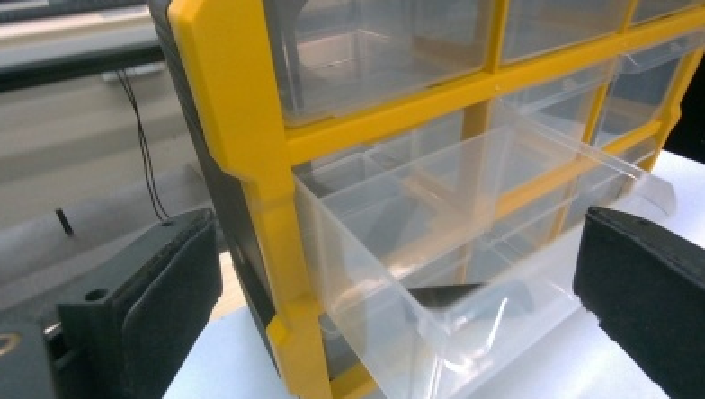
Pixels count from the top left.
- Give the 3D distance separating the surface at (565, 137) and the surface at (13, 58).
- Looks like 95 cm.
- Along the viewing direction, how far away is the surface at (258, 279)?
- Maybe 22 cm.
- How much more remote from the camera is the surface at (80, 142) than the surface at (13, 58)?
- Just about 38 cm.
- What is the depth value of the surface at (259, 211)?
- 16 cm.
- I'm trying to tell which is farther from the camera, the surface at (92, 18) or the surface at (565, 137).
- It's the surface at (92, 18).
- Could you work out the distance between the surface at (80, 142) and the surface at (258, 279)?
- It's about 117 cm.
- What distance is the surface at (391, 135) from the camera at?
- About 18 cm from the camera.
